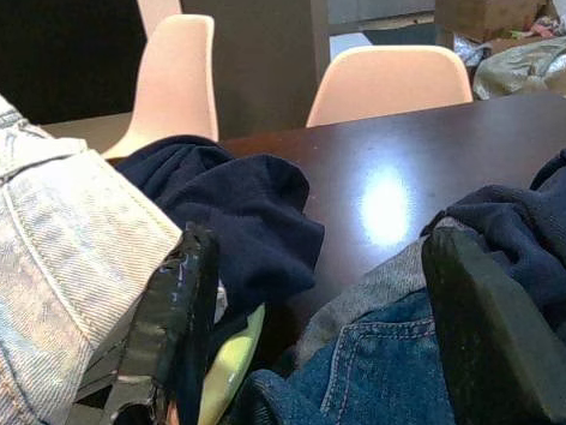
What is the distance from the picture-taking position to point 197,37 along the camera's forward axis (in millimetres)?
1075

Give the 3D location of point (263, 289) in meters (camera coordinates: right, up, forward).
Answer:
(-0.009, -0.035, 0.224)

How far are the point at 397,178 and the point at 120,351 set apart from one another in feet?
1.429

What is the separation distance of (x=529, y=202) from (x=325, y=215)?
9.03 inches

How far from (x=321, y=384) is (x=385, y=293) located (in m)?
0.063

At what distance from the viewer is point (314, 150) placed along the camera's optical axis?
55.4cm

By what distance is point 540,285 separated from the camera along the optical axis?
0.198 metres

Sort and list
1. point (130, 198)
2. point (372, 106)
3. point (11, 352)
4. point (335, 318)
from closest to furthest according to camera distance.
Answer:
point (11, 352)
point (130, 198)
point (335, 318)
point (372, 106)

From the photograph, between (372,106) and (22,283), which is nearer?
(22,283)

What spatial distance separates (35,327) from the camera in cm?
14.2

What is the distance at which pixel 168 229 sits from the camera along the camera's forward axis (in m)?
0.158

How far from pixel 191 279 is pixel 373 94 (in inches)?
28.84

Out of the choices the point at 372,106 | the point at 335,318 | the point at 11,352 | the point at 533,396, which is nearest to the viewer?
the point at 533,396

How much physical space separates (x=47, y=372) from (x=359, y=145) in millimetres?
462

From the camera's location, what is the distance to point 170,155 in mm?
282

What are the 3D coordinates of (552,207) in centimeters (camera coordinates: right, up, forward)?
(11.7, 0.3, 21.5)

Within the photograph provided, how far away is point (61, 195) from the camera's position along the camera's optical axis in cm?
18.7

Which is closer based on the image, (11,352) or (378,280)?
(11,352)

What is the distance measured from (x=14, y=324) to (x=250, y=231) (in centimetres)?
12.5

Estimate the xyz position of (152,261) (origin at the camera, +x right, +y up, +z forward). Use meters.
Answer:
(-0.041, -0.015, 0.152)

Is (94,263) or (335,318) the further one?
(335,318)

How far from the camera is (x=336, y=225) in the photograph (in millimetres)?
426

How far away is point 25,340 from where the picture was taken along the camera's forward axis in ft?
0.456
